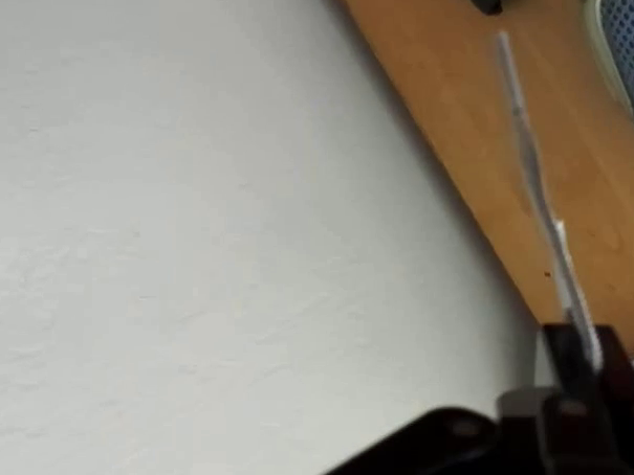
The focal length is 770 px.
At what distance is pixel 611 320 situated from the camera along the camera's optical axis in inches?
18.70

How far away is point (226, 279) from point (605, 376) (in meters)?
0.359

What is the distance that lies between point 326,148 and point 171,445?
0.229 meters

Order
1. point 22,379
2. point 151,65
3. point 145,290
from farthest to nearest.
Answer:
point 151,65, point 145,290, point 22,379

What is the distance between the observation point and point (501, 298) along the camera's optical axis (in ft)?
1.834

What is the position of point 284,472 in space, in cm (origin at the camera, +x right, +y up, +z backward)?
(-1.8, -13.7, -44.4)

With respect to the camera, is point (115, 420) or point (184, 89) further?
point (184, 89)

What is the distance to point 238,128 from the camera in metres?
0.522

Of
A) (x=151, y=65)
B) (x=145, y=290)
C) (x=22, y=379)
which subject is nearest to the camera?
(x=22, y=379)

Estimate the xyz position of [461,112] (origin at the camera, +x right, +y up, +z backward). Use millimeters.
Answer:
(97, 84, -514)

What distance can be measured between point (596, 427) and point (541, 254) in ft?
1.330

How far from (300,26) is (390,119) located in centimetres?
9.2

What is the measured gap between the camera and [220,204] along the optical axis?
49.5cm

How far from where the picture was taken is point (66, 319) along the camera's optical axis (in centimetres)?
42.8

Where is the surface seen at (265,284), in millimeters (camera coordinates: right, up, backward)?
(-31, -29, -487)

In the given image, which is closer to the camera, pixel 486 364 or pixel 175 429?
pixel 175 429

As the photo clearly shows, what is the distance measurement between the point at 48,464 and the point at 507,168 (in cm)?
31.9

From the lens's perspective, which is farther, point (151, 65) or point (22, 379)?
point (151, 65)

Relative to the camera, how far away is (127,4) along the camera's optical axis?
1.716 ft

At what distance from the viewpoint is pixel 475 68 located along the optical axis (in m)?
0.491

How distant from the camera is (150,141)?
0.492 m

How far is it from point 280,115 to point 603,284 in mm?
244

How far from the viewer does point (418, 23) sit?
1.689 ft
